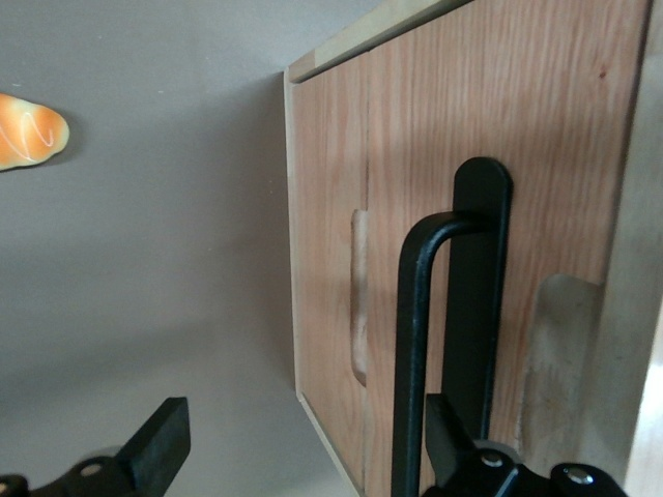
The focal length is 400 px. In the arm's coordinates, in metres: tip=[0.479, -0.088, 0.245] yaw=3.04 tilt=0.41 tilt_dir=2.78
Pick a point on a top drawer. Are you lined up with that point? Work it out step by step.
Top drawer: pixel (539, 155)
Going straight down, the gripper lands at: (222, 249)
Offset right in the picture: about 0.068 m
Offset up in the picture: about 0.089 m
Picture right, in the arm's axes = (cos(yaw), sin(yaw)) = (cos(3.04), sin(3.04)) = (-0.995, 0.101)
Picture up, in the arm's axes = (-sin(yaw), cos(yaw)) = (-0.101, -0.995)
Move = offset right * picture right + offset up * picture up = 0.068 * (-0.995, 0.101) + 0.089 * (-0.101, -0.995) = (-0.077, -0.082) m
Target = tip + move = (0.479, -0.088) + (-0.077, -0.082) = (0.402, -0.170) m
Length of the move = sqrt((-0.077)^2 + (-0.082)^2) = 0.112 m
Lined up (within 0.02 m)? 0.112 >= 0.02, so no
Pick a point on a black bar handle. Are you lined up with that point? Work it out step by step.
Black bar handle: pixel (414, 342)
Going straight down, the gripper lands at: (222, 249)
Offset right in the picture: about 0.036 m
Offset up in the picture: about 0.022 m, ignoring height (the point only appears below the landing spot because of the viewpoint)
Picture right, in the arm's axes = (cos(yaw), sin(yaw)) = (cos(3.04), sin(3.04)) = (-0.995, 0.101)
Picture up, in the arm's axes = (-sin(yaw), cos(yaw)) = (-0.101, -0.995)
Move = offset right * picture right + offset up * picture up = 0.036 * (-0.995, 0.101) + 0.022 * (-0.101, -0.995) = (-0.038, -0.018) m
Target = tip + move = (0.479, -0.088) + (-0.038, -0.018) = (0.441, -0.106) m
Length of the move = sqrt((-0.038)^2 + (-0.018)^2) = 0.042 m
Lined up (within 0.02 m)? 0.042 >= 0.02, so no
